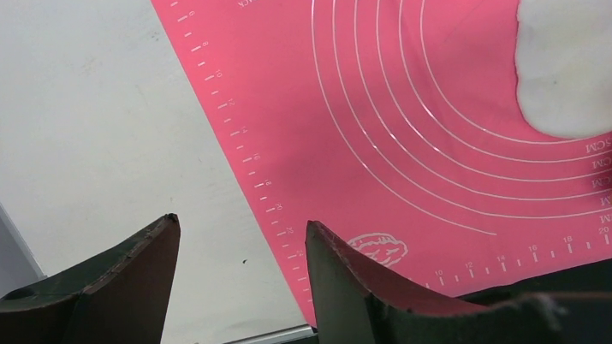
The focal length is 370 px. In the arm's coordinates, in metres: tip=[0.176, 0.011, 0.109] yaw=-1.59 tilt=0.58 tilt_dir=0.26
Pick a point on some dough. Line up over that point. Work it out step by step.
Dough: pixel (566, 56)
Going straight down, the gripper lands at: (274, 160)
Offset right in the image ~ 0.156 m
Offset up in the image ~ 0.068 m
Image right, in the arm's axes = (cos(yaw), sin(yaw)) = (cos(-1.59), sin(-1.59)) = (-0.019, -1.000)
Image up, in the arm's axes = (-sin(yaw), cos(yaw)) = (1.000, -0.019)
Move = offset right * image right + offset up * image up = 0.156 * (-0.019, -1.000) + 0.068 * (1.000, -0.019) = (0.065, -0.157) m
Goal = tip + move = (0.176, 0.011) + (0.065, -0.157) = (0.241, -0.146) m
Distance to move = sqrt(0.065**2 + (-0.157)**2) = 0.170 m
Already lined up (within 0.02 m)? 0.170 >= 0.02, so no
